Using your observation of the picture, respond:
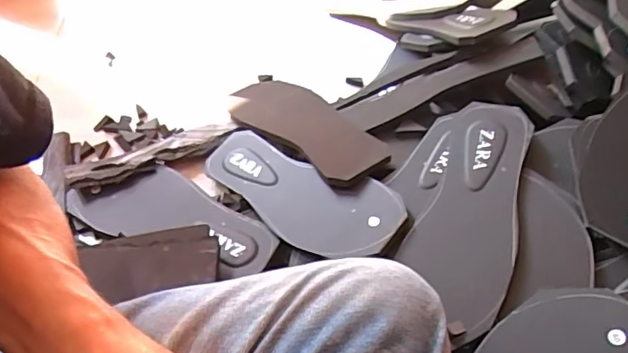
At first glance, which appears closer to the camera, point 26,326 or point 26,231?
point 26,326

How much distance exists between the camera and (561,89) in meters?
0.546

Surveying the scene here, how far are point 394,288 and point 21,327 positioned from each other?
215mm

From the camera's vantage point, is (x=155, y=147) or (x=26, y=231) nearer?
(x=26, y=231)

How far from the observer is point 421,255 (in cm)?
47.7

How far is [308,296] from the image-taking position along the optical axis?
1.115 feet

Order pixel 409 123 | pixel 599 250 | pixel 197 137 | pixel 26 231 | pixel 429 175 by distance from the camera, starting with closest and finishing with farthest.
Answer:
pixel 26 231
pixel 599 250
pixel 429 175
pixel 409 123
pixel 197 137

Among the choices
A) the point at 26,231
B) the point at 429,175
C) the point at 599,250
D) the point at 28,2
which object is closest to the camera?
the point at 26,231

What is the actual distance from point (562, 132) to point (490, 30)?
0.141 meters

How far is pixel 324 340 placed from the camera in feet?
1.054

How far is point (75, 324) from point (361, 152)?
366 millimetres

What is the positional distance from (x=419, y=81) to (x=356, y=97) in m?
0.078

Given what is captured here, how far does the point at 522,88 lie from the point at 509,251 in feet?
0.633

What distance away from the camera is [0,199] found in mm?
289

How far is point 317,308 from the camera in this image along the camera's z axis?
1.095 ft

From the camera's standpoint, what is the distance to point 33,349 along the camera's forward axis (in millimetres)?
234

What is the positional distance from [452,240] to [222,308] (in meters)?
0.229

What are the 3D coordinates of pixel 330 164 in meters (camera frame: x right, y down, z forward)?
(0.018, -0.013, 0.540)

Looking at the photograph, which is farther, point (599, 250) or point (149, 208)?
point (149, 208)

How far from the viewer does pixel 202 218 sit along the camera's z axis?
1.831ft

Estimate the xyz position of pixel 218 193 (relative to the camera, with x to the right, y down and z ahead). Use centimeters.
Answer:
(-11.2, 2.0, 59.8)

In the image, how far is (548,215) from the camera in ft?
1.529

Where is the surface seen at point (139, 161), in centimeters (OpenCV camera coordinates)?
(-20.6, -1.8, 60.3)
